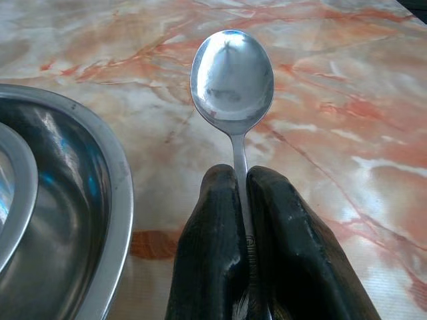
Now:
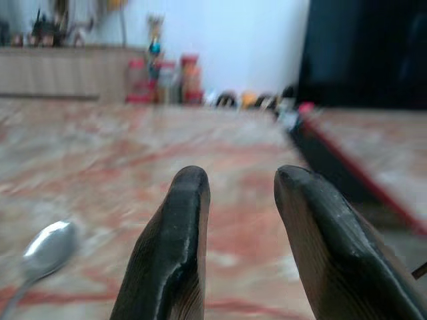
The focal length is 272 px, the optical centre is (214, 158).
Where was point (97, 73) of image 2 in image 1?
out of view
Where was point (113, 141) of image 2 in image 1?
[188, 14]
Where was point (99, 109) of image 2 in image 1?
out of view
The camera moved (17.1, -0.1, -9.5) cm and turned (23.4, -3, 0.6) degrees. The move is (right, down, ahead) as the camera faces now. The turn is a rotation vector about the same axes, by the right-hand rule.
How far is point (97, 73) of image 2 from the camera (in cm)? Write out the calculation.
In image 1: out of view, so can't triangulate
Depth ≈ 104.2 cm
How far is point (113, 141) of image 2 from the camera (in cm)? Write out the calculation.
In image 1: (188, 14)
Lens distortion: small
Corrected for the turn = (188, 14) rotated by (-23.4, 3, -0.6) degrees = (204, 137)
Disparity in x = 204 - 113 = 91 px
Pixels from centre = 204 - 214 = -10 px
Depth = (focal length × move right - pixels from centre × move ahead) / disparity = (272 × 17.1 - (-10) × (-9.5)) / 91 = (4651.2 - 95) / 91 = 4556.2 / 91 = 50.1 cm
